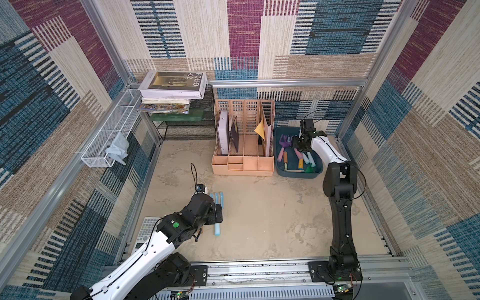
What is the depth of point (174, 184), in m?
1.025
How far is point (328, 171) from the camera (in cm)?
64.9
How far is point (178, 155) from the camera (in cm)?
116.1
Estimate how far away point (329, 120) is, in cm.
118.9
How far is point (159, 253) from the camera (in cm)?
47.5
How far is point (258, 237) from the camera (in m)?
0.849
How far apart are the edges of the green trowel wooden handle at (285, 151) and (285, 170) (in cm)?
11.8
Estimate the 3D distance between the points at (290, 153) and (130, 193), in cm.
90.8
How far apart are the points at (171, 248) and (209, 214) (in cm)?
20.3
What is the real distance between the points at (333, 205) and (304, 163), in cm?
44.6
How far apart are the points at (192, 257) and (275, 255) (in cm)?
35.0
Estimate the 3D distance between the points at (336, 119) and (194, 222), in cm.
105.0
